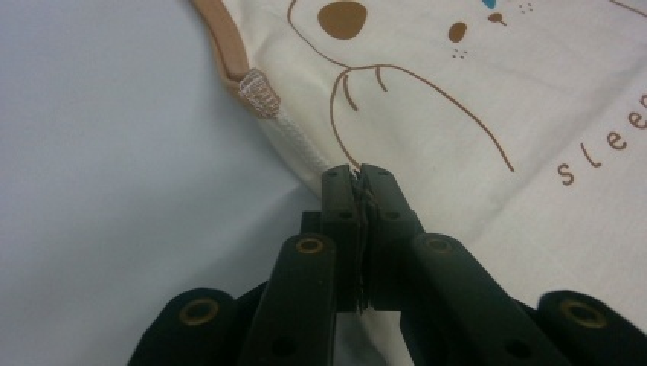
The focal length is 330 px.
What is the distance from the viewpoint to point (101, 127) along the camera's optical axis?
118mm

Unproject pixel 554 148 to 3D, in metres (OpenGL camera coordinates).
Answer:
(0.086, 0.013, -0.123)

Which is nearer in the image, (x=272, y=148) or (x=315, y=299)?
(x=315, y=299)

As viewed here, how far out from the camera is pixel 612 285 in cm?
10.3

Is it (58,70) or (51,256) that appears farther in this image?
(58,70)

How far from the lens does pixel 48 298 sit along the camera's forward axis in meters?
0.096

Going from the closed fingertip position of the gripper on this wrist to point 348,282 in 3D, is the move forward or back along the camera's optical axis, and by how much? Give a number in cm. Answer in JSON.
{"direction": "back", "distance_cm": 3.4}

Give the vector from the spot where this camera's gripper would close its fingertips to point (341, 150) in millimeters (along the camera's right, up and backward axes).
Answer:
(-4, 19, -1)

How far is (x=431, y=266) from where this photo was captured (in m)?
0.066

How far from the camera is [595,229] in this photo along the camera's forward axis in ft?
0.363

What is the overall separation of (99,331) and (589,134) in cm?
17.9

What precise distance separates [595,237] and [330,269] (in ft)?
0.327

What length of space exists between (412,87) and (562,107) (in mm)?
60

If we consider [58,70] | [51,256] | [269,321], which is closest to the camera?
[269,321]

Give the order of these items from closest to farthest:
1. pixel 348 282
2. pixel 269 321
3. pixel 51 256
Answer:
pixel 269 321, pixel 348 282, pixel 51 256

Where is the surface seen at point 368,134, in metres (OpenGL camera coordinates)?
(0.016, 0.018, -0.121)

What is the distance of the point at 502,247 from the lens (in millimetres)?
107

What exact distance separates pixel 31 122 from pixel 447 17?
17.1cm

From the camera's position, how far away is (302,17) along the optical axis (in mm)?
143

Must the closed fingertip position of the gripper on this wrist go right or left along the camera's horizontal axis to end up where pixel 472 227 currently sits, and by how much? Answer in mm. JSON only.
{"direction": "right", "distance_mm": 39}

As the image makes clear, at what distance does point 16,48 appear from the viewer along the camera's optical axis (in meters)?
0.131

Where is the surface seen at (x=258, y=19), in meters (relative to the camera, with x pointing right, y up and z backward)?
(-0.028, 0.071, -0.142)

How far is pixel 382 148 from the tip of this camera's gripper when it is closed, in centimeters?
2.4

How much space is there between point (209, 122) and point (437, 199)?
8.5 centimetres

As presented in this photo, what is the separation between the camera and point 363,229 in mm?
83
